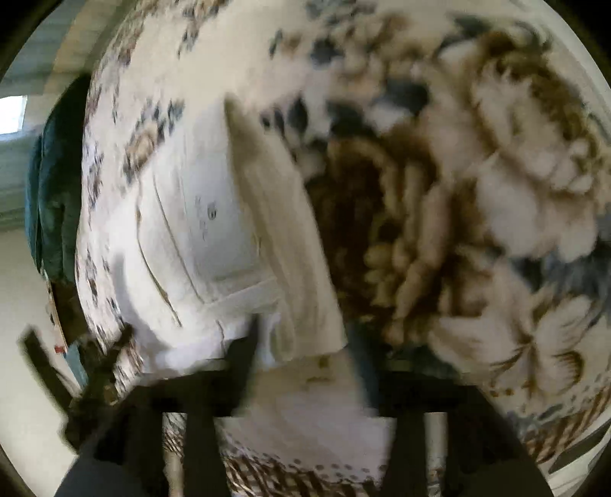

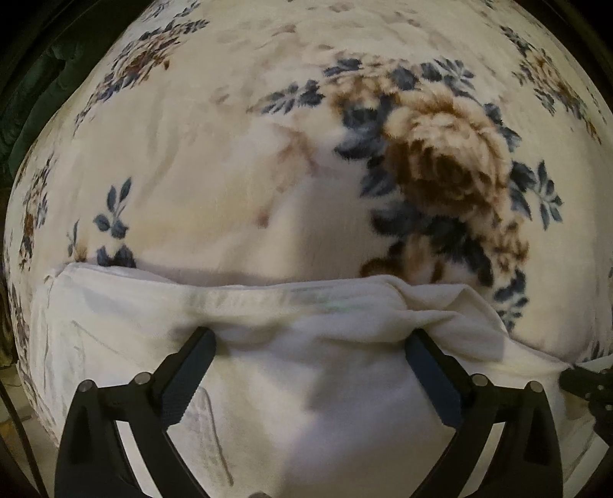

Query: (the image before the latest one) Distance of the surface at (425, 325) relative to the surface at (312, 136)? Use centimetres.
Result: The distance is about 17.2 cm.
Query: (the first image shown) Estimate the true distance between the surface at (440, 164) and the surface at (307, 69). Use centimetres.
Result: Straight line: 13.9 cm.
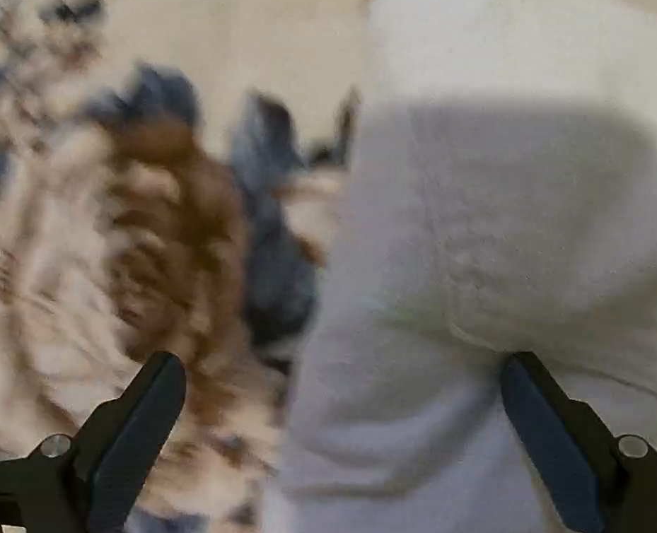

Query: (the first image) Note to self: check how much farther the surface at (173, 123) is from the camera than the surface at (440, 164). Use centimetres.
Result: The surface at (173, 123) is farther by 11.1 cm.
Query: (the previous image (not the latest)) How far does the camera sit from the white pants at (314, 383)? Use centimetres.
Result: It's 10.3 cm away.
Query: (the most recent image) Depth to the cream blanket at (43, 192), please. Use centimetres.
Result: I'd say 17.4 cm.
